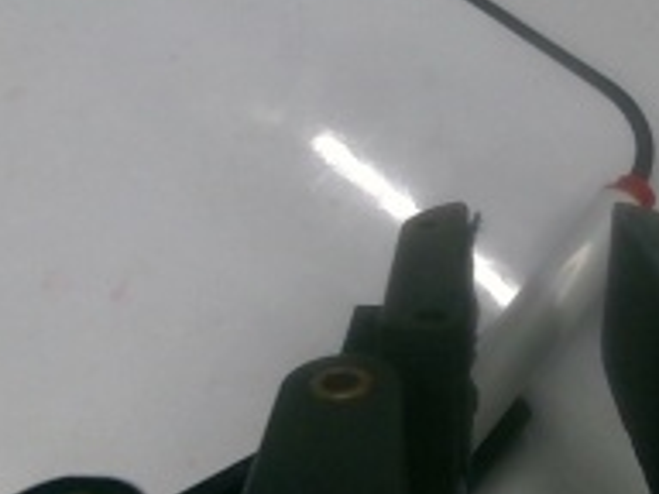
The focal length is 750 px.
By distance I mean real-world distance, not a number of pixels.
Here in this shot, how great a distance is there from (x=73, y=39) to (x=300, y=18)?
0.154 ft

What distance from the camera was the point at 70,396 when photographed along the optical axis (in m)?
0.132

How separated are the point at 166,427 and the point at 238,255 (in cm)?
3.2

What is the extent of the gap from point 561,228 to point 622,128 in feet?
0.091

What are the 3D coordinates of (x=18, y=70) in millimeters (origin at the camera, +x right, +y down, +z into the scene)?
(-61, -36, 166)

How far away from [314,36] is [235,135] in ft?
0.097

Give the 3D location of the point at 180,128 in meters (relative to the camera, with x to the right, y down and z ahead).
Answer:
(-0.028, -0.023, 0.155)

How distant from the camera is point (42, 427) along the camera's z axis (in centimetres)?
13.0

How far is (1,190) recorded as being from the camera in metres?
0.153

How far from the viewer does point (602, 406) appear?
121 mm

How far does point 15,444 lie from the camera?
12.9 centimetres

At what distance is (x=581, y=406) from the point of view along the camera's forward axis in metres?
0.121

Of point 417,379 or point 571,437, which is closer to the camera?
point 417,379

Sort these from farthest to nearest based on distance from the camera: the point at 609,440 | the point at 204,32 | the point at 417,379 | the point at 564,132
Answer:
the point at 204,32 > the point at 564,132 > the point at 609,440 > the point at 417,379

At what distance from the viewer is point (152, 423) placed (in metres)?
0.127

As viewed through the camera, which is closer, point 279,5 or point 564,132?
point 564,132

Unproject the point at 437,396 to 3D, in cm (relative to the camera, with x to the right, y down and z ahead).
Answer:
(1.1, 1.5, 7.4)

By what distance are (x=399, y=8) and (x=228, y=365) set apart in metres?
0.086

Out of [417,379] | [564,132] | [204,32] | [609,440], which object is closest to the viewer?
[417,379]

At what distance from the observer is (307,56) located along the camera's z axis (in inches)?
6.31

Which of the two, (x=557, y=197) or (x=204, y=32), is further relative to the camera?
(x=204, y=32)

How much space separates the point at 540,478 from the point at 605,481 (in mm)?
11

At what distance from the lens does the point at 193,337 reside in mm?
133
